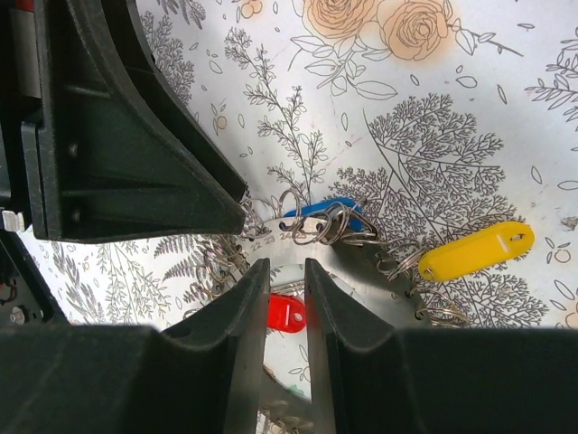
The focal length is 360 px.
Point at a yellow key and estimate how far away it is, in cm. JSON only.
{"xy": [498, 243], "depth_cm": 14.6}
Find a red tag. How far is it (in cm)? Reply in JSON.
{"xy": [285, 309], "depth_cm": 20.9}
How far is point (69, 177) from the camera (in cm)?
13.8
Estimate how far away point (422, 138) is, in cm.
16.5
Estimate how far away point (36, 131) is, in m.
0.120
